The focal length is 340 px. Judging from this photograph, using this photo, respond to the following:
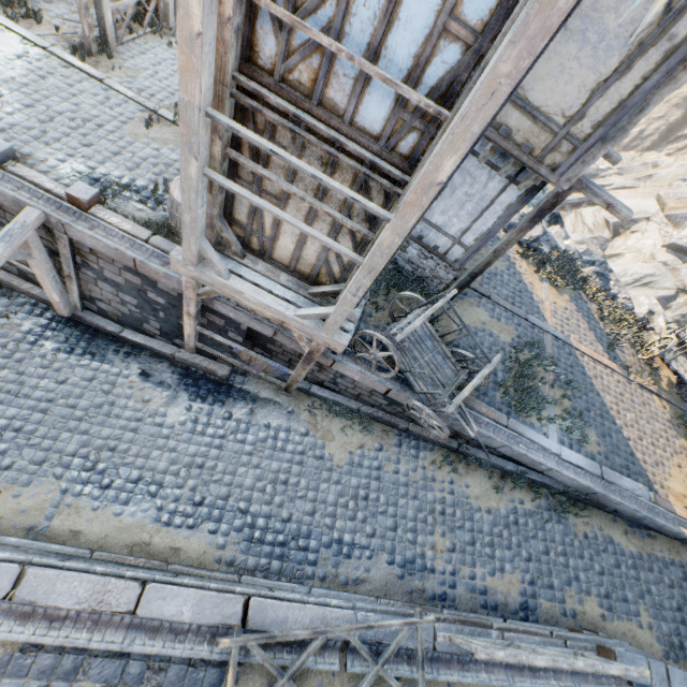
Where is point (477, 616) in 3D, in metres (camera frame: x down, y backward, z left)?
(5.87, -7.38, -2.87)

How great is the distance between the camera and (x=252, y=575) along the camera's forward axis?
720 centimetres

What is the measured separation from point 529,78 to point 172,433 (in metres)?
9.86

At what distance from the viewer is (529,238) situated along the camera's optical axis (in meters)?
12.6

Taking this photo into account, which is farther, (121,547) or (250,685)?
(121,547)

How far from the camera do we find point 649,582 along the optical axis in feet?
28.8

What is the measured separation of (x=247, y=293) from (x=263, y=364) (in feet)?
8.07

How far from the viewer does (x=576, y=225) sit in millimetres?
33906

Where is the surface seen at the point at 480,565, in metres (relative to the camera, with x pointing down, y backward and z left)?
(5.27, -8.17, -3.26)

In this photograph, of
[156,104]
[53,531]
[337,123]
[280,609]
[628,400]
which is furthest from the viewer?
[628,400]

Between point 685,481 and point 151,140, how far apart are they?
17.4 meters

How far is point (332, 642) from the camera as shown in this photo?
519cm

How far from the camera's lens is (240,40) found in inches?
155

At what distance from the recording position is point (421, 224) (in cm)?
851

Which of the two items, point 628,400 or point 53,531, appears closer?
point 53,531

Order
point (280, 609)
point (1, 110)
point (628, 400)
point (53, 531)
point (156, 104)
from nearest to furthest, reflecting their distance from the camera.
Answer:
point (280, 609)
point (53, 531)
point (1, 110)
point (156, 104)
point (628, 400)

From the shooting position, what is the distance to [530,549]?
8586 millimetres

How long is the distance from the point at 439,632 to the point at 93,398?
8.73 metres

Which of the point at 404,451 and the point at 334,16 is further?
the point at 404,451

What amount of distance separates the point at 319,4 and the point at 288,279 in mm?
3997

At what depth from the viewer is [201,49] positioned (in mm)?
3373

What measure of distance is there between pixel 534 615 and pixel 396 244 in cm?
904

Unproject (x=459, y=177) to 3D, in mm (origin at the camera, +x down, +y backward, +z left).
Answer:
(-3553, -7359, -2495)
